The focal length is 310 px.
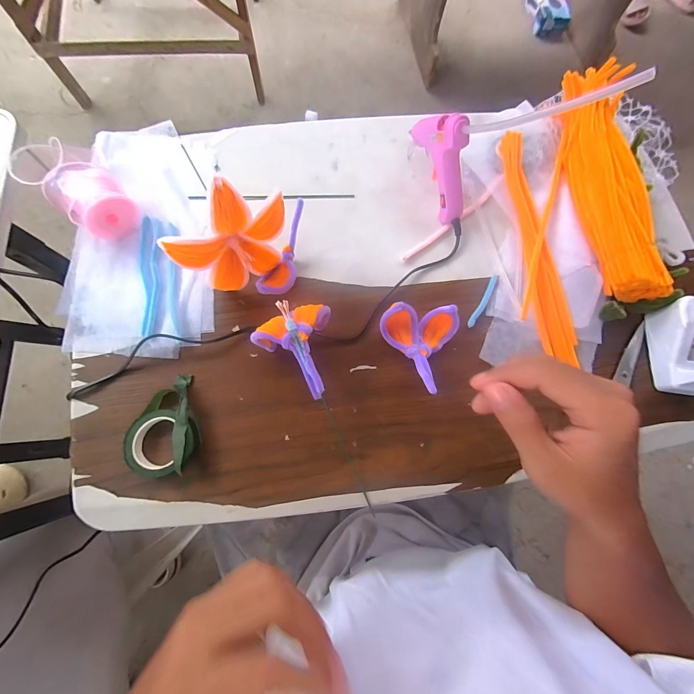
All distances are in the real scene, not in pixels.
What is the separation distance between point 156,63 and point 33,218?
4.389 ft

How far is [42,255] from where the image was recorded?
438 mm

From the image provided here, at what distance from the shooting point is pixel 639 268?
32.4cm

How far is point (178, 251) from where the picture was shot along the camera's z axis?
0.285 meters

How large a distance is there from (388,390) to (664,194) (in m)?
0.453

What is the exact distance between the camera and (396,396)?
33.5cm

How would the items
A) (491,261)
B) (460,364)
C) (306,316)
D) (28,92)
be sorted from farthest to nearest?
(28,92) → (491,261) → (460,364) → (306,316)

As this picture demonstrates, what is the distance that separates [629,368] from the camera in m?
0.347

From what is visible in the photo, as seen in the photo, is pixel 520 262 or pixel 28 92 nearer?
pixel 520 262

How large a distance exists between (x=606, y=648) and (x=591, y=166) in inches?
18.60

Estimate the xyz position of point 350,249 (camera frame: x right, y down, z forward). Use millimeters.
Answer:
(4, -120, 381)

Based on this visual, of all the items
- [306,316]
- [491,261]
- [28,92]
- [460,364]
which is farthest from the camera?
[28,92]

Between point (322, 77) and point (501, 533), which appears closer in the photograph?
point (501, 533)

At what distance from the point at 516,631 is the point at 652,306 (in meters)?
0.372

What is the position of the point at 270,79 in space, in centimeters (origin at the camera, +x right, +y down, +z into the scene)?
(-30.7, -106.9, 124.1)

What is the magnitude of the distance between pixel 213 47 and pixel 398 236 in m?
1.197

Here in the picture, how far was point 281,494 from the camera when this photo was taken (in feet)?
1.009

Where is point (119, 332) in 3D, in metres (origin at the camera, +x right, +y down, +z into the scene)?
(-0.244, -0.015, 0.333)

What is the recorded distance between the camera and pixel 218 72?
4.130 ft

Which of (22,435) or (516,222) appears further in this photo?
(22,435)

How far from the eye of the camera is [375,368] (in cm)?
34.2

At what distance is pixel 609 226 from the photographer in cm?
34.7

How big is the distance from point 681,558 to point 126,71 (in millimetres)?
2507
